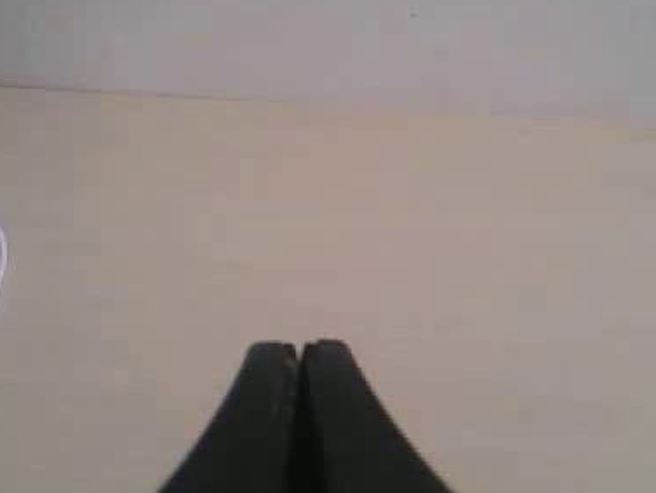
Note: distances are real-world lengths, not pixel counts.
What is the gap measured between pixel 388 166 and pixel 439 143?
0.061 meters

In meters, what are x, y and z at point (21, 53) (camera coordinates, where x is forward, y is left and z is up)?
(0.671, 0.246, 0.155)

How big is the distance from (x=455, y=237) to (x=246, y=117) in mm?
210

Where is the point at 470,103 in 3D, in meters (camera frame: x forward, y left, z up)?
(0.695, -0.116, 0.116)

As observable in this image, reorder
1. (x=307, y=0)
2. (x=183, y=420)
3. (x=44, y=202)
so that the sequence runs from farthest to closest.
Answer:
(x=307, y=0), (x=44, y=202), (x=183, y=420)

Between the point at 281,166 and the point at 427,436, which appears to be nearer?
the point at 427,436

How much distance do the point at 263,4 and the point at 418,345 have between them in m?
0.319

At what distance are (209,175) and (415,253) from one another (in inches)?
6.07

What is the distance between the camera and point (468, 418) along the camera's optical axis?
1.354 ft

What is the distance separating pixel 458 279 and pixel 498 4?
0.246 meters

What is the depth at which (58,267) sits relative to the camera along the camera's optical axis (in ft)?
1.559

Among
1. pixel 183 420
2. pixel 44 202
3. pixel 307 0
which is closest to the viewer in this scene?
pixel 183 420

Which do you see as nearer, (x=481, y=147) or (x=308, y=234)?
(x=308, y=234)

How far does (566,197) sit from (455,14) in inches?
6.43

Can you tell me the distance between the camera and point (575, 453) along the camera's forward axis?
0.402 m

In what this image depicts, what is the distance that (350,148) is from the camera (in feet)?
2.081

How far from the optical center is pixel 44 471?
0.360m

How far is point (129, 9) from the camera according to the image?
648mm

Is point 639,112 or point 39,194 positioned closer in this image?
point 39,194

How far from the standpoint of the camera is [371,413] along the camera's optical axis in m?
0.097

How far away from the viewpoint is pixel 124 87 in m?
0.689

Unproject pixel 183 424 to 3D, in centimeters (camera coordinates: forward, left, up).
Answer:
(38.9, 6.4, -7.9)

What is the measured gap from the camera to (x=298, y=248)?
51.7 cm
